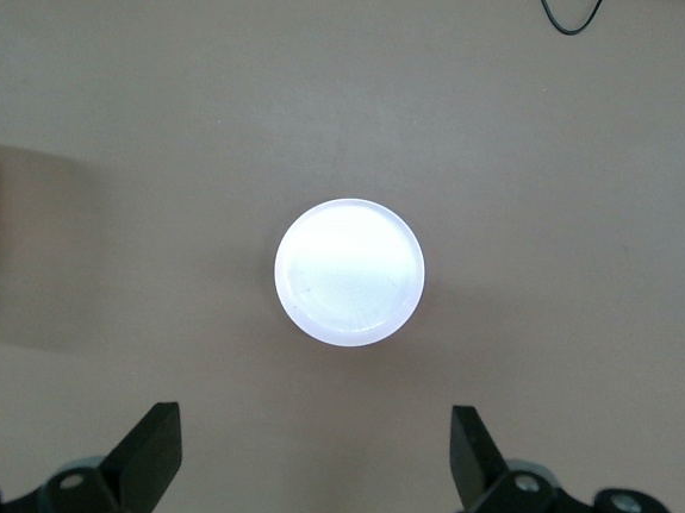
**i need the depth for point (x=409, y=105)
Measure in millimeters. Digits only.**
561

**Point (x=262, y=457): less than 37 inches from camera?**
Yes.

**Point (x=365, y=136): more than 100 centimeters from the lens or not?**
No.

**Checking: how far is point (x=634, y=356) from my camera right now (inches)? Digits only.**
23.1

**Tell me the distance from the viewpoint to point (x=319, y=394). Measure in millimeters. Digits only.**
611

